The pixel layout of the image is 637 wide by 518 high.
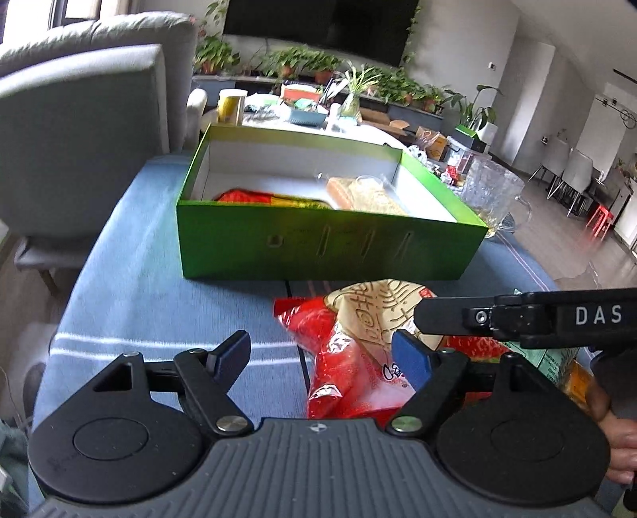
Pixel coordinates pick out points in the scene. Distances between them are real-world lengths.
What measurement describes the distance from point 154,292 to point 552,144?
16.139 ft

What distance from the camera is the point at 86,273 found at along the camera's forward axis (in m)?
0.20

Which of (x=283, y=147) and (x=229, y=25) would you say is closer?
(x=283, y=147)

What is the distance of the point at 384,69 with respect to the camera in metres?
2.25

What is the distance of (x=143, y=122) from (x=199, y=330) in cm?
38.7

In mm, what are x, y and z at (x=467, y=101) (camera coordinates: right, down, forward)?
(1602, -1769, 2554)

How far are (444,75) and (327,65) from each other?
52.37 inches

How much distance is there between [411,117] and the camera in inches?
95.99

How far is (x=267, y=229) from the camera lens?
0.21m

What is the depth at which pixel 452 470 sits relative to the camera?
42 millimetres

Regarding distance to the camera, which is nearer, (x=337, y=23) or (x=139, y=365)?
(x=139, y=365)

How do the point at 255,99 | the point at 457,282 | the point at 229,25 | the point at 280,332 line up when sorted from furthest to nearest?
1. the point at 229,25
2. the point at 255,99
3. the point at 457,282
4. the point at 280,332

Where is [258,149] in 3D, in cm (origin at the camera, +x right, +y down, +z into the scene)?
(-7.5, -14.9, 35.6)

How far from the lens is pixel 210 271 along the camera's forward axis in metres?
0.22

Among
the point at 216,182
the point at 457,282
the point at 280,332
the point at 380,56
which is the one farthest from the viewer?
the point at 380,56

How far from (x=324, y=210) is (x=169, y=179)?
9.35 inches

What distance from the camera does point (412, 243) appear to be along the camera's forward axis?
244 millimetres

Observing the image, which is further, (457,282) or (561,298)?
(457,282)

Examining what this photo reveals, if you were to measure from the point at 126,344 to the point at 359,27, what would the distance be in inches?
108.44

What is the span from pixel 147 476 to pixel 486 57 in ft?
12.56

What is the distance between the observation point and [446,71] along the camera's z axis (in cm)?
239.3

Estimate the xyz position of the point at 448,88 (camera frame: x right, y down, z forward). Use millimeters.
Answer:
(1377, -1873, 2532)

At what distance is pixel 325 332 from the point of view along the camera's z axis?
156 mm
